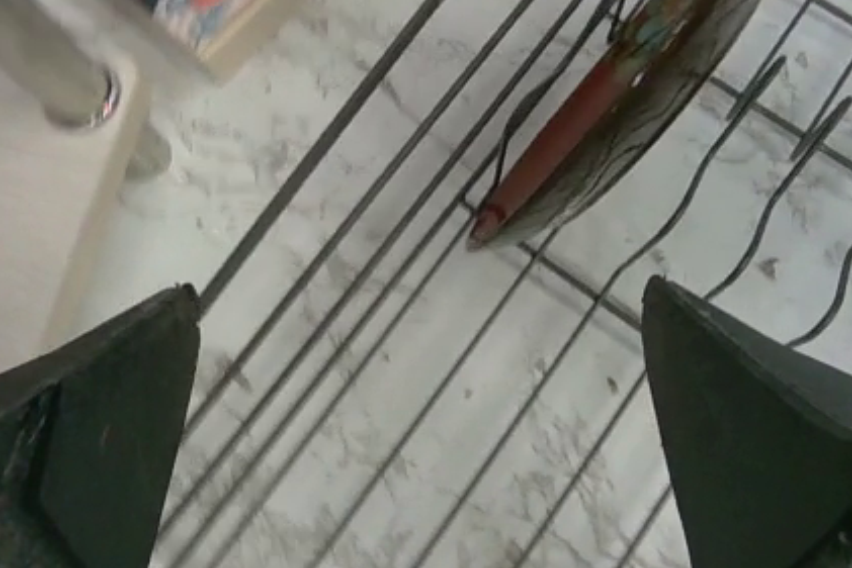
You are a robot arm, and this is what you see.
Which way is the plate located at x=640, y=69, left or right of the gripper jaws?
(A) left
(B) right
B
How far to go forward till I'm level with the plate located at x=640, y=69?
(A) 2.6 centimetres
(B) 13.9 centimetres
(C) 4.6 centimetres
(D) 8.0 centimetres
D
